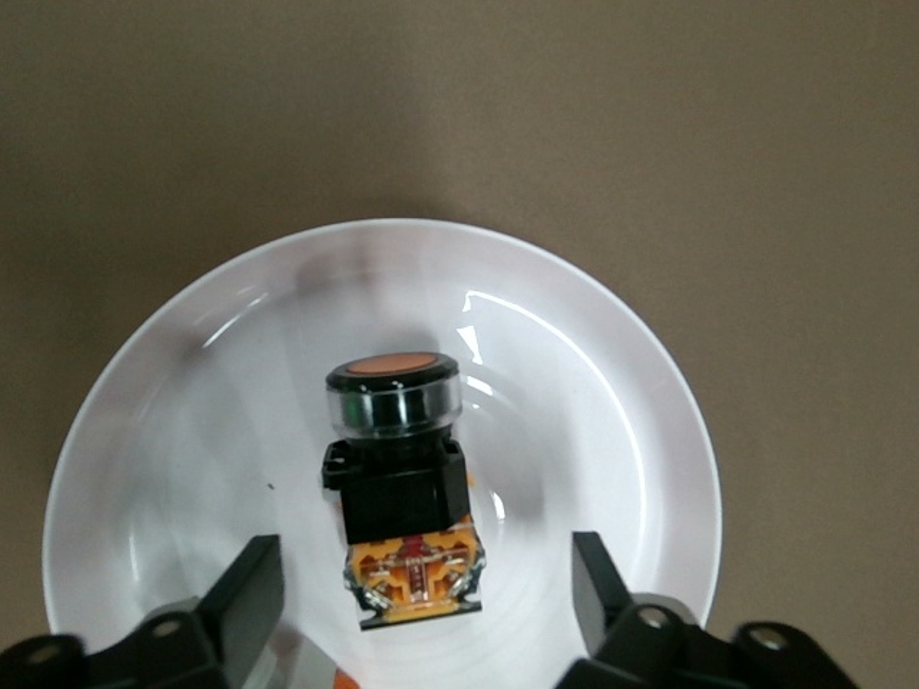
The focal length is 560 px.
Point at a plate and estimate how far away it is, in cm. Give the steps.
Position in the image: (203, 431)
Endpoints: (62, 454), (712, 454)
Apparent span = 712 - 62 = 650 px
True span ≈ 17.4 cm
Distance = focal length * true span / apparent span = 560 * 17.4 / 650 = 15.0 cm
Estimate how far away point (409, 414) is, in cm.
13.6
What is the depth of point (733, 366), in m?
0.18
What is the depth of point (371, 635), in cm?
17.0
